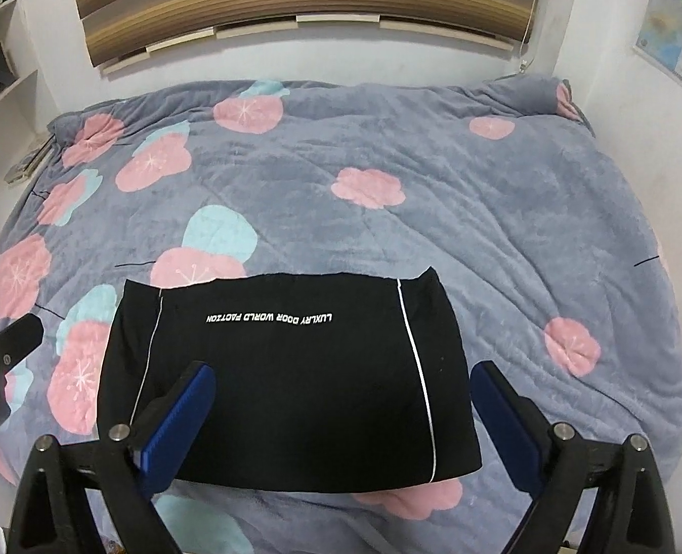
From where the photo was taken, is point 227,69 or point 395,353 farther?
point 227,69

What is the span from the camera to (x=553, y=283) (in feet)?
1.579

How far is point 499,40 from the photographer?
690 millimetres

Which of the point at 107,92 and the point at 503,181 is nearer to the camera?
the point at 503,181

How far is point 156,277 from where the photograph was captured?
53.7 cm

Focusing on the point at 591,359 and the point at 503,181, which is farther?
the point at 503,181

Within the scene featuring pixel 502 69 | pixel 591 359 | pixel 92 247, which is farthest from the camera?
pixel 502 69

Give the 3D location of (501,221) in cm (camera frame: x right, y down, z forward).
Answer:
(32.5, -11.4, 56.5)

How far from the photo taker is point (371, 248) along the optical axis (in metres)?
0.569

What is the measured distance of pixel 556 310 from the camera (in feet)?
1.501

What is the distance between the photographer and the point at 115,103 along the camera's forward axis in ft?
2.708

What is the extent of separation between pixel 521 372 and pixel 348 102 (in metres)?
0.757

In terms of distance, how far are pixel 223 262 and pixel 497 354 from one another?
0.509m

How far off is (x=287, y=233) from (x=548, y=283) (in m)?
0.514

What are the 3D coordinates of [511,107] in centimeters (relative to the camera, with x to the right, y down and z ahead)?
(48.7, -49.0, 69.6)

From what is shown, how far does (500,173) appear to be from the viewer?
1.961ft

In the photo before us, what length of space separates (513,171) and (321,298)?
1.660ft

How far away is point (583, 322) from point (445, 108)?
64.1 cm

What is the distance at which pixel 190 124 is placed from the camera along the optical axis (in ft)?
2.747

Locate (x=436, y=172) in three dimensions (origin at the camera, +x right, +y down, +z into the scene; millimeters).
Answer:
(213, -235, 644)

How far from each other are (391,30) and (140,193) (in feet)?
2.935

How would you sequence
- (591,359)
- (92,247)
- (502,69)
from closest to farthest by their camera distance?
(591,359) → (92,247) → (502,69)

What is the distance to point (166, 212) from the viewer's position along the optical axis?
0.642 metres
